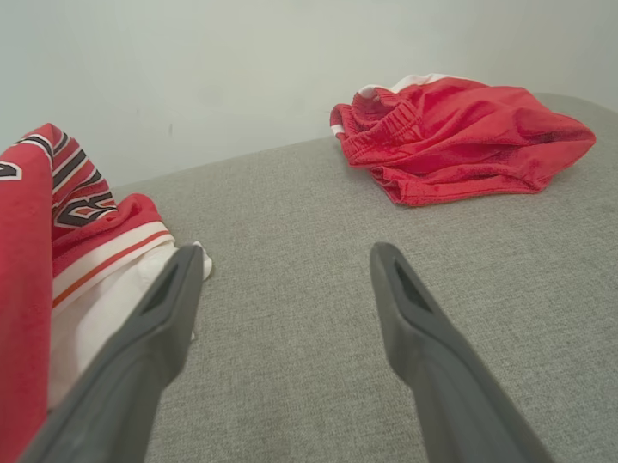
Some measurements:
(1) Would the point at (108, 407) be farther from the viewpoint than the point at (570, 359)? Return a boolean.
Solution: False
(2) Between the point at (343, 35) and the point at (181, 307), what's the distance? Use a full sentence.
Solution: In the real scene, the point at (343, 35) and the point at (181, 307) are separated by 50.6 centimetres, point to point.
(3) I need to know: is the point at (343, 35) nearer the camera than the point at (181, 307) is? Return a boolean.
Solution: False
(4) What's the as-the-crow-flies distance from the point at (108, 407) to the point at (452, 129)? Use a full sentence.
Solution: The real-world distance between the point at (108, 407) and the point at (452, 129) is approximately 27.1 centimetres.
